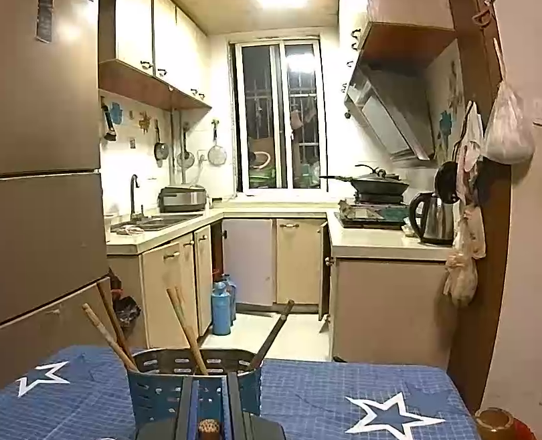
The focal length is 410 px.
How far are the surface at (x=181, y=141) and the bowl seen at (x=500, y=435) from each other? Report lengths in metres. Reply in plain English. Taking depth into account, the surface at (x=181, y=141) and the bowl seen at (x=500, y=435) are 3.123m apart.
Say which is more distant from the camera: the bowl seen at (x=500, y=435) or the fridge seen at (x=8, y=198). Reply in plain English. Between the bowl seen at (x=500, y=435) and the fridge seen at (x=8, y=198), the greater distance from the camera belongs to the bowl.
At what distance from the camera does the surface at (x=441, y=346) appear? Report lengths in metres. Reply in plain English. The distance from the camera to the surface at (x=441, y=346) is 1.535m.
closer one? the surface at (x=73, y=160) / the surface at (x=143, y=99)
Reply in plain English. Of the surface at (x=73, y=160) and the surface at (x=143, y=99), the shallower in depth is the surface at (x=73, y=160).
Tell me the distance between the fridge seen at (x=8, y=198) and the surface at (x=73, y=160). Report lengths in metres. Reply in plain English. A straight line from the fridge seen at (x=8, y=198) to the surface at (x=73, y=160) would be 0.287m long.
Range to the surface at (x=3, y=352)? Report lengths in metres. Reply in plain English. Seen from the camera, the surface at (x=3, y=352) lies at a depth of 0.775m.
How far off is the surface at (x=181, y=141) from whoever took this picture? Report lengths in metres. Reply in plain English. Along the camera's viewing axis, the surface at (x=181, y=141) is 3.422m out.
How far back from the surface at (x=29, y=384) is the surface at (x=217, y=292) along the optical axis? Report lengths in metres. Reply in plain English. The offset in depth of the surface at (x=217, y=292) relative to the surface at (x=29, y=384) is 2.138m.
